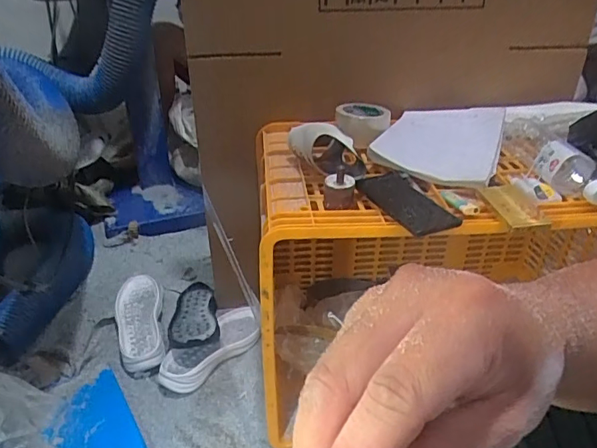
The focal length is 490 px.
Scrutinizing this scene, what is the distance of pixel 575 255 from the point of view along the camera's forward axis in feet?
3.408

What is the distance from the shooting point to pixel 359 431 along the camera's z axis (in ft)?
0.483

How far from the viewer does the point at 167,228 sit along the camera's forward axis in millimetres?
1520

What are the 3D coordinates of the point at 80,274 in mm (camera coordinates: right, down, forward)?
(-572, 132, 1281)

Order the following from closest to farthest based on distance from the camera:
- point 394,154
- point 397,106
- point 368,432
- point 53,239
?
point 368,432, point 394,154, point 397,106, point 53,239

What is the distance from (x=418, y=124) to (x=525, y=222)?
1.182 ft

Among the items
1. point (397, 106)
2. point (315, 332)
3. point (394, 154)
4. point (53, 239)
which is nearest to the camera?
point (394, 154)

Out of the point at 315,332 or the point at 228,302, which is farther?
the point at 228,302

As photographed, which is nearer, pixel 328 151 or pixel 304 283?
pixel 328 151

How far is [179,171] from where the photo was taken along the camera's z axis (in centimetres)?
168.4

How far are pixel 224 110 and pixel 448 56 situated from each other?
56.8 centimetres

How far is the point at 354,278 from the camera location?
1.196 metres

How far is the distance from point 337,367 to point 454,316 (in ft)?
0.138

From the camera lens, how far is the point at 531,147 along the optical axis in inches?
31.65

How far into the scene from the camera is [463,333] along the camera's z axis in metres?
0.154

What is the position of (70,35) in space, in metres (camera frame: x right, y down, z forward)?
(-0.732, -0.606, 1.570)

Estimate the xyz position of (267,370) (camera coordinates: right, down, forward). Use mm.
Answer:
(-49, 232, 774)

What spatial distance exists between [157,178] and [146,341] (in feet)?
2.400

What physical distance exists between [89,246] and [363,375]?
1332 mm

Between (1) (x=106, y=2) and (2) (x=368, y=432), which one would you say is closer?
(2) (x=368, y=432)

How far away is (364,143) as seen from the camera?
2.832ft

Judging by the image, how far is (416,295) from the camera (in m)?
0.172

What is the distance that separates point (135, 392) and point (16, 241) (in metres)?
0.684
